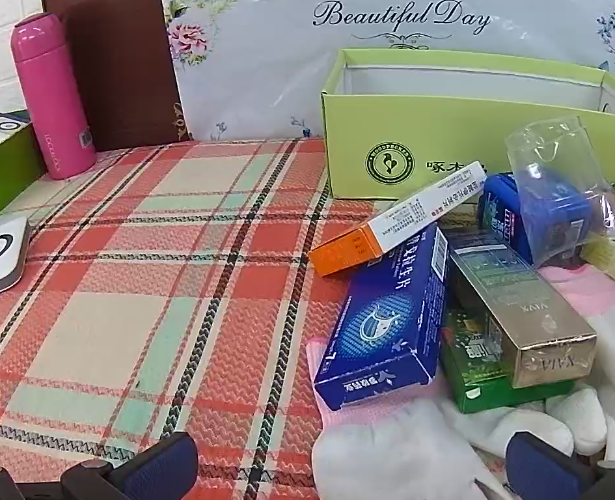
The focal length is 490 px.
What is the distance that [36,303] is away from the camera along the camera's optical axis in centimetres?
32.1

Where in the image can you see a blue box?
(390,327)

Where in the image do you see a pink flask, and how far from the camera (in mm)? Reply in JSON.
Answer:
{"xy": [52, 99], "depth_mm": 477}

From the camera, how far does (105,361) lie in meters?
0.271

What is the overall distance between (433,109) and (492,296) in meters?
0.164

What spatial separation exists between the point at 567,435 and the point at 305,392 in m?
0.132

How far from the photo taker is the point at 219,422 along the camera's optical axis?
23.0 centimetres

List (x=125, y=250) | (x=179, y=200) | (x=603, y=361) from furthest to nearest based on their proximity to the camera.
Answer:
(x=179, y=200)
(x=125, y=250)
(x=603, y=361)

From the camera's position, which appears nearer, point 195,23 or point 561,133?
point 561,133

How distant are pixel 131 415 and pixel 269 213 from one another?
0.641 ft

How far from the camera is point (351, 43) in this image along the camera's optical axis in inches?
18.37

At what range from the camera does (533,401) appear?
20.7 cm

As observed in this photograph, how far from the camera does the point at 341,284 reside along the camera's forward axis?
1.016 feet

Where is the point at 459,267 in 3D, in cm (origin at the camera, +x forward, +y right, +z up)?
(25.5, 8.2, -0.9)

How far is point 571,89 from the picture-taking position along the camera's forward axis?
0.437 meters

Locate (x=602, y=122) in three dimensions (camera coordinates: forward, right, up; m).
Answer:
(0.306, 0.217, 0.104)

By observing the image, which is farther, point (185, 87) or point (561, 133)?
point (185, 87)

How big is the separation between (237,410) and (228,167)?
28.3 cm

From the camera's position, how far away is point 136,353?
0.274 meters
